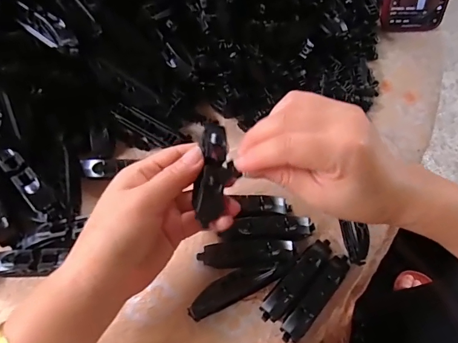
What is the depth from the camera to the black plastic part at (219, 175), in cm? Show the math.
Opposite edges: (221, 125), (205, 229)
Actual size parallel to the image plane ~ 7.5 cm
Size in the image = sqrt((221 - 205)**2 + (229 - 125)**2) = 105 px
Focal length ~ 370 px
Depth = focal length * actual size / size in the image = 370 * 7.5 / 105 = 26.4 cm
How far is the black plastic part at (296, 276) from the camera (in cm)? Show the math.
Opposite edges: (328, 242), (264, 320)
Actual size parallel to the image plane ~ 8.2 cm
Size in the image = sqrt((328 - 264)**2 + (320 - 242)**2) = 101 px
Depth = focal length * actual size / size in the image = 370 * 8.2 / 101 = 30.0 cm
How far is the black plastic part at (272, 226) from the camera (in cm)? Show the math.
Opposite edges: (222, 232), (313, 231)
Actual size parallel to the image plane ~ 7.8 cm
Size in the image = sqrt((313 - 222)**2 + (232 - 231)**2) = 91 px
Depth = focal length * actual size / size in the image = 370 * 7.8 / 91 = 31.7 cm
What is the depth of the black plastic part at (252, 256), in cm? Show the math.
Opposite edges: (196, 258), (296, 250)
Actual size parallel to the image plane ~ 8.3 cm
Size in the image = sqrt((296 - 196)**2 + (258 - 250)**2) = 100 px
Depth = focal length * actual size / size in the image = 370 * 8.3 / 100 = 30.7 cm
